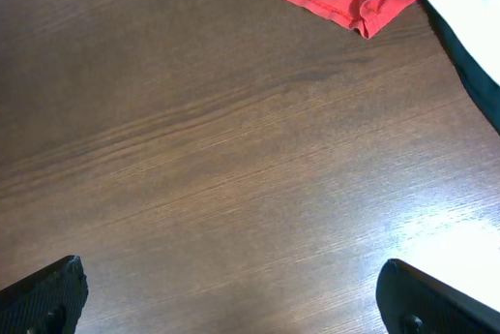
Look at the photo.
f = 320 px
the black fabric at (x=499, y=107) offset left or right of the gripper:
Right by 28.7 cm
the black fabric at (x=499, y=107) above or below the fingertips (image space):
Above
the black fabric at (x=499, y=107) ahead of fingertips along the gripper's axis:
25.7 cm
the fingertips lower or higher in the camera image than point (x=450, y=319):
Higher
